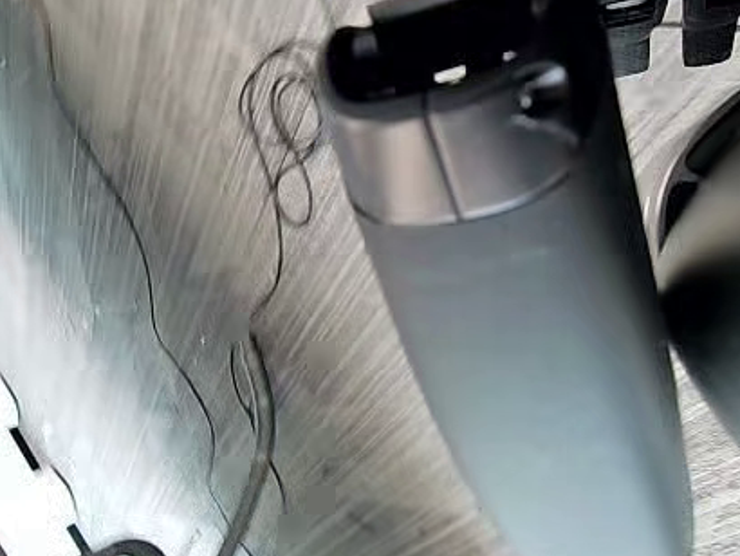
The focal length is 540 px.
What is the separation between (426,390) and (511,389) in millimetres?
11

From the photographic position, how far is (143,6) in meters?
0.921

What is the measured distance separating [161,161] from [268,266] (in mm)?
280

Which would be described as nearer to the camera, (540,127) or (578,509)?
(540,127)

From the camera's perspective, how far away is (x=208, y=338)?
109.0 cm

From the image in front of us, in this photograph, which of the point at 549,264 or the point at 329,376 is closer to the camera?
the point at 549,264

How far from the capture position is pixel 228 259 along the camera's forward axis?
990 millimetres

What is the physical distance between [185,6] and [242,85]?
0.521 ft

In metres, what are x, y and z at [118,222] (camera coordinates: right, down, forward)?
(-0.474, -0.110, 1.141)

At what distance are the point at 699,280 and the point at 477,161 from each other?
1.69 inches

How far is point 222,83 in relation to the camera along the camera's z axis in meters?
0.869

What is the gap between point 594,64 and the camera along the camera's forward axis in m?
0.044

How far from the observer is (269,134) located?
838 mm

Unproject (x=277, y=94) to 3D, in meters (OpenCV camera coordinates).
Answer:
(-0.131, -0.265, 0.801)

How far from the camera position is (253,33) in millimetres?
791

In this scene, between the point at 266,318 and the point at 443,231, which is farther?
the point at 266,318

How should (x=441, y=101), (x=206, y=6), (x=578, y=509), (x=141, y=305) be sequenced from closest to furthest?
(x=441, y=101) < (x=578, y=509) < (x=206, y=6) < (x=141, y=305)

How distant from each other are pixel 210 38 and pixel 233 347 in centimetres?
52.6

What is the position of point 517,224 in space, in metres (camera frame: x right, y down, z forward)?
(0.013, -0.005, 0.048)

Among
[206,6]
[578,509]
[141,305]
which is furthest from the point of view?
[141,305]

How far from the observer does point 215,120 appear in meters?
0.904

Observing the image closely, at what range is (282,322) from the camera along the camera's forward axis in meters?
0.956

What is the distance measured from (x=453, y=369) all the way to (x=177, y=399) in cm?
123.8
